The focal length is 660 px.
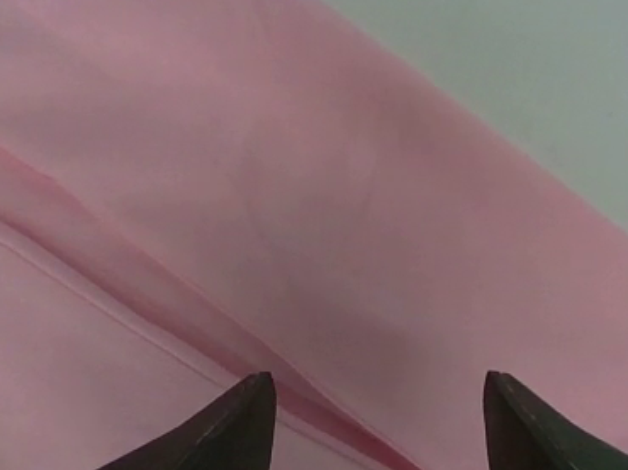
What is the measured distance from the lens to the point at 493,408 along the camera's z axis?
0.14m

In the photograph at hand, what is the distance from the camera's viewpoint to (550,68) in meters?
0.23

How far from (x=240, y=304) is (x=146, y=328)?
1.11 inches

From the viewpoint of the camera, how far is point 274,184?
0.21 m

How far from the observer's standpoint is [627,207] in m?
0.22

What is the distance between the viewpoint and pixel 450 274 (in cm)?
21.0

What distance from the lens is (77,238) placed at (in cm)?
20.5

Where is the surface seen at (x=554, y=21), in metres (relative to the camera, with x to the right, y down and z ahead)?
(0.083, -0.073, 0.229)

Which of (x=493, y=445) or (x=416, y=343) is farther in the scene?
(x=416, y=343)

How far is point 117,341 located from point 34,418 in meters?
0.03

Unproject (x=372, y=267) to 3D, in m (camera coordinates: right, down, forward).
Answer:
(0.019, 0.010, 0.209)

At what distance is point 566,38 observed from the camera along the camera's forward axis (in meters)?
0.23

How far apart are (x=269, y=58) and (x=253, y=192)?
0.04 meters

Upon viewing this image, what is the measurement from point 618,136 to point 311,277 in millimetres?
116

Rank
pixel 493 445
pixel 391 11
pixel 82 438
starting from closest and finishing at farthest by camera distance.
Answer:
1. pixel 493 445
2. pixel 82 438
3. pixel 391 11

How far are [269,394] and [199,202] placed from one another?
0.272 ft

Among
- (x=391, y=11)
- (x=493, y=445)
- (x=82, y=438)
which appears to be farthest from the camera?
(x=391, y=11)

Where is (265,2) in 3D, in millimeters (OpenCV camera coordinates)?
(-15, -73, 222)

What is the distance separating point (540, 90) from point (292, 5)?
8.6cm

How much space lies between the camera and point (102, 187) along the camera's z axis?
208 mm

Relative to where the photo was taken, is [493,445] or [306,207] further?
[306,207]

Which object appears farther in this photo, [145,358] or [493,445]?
[145,358]

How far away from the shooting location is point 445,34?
0.23 meters
